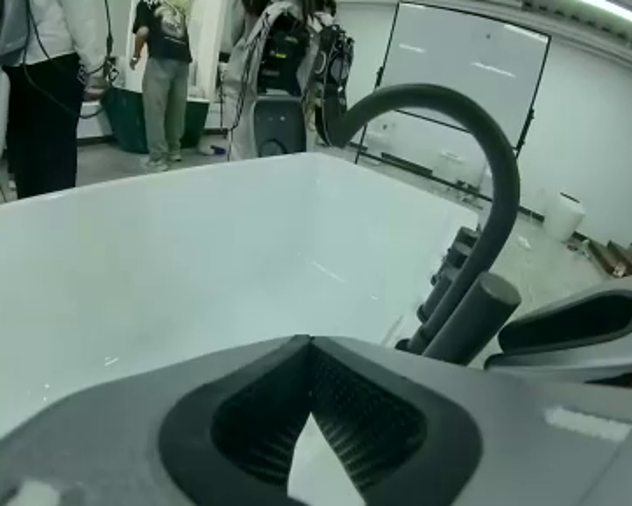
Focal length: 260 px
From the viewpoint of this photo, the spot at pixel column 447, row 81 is 1.55 m away.
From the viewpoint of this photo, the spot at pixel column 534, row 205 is 2.99 m away.
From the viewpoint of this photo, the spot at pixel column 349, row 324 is 0.95 m away.
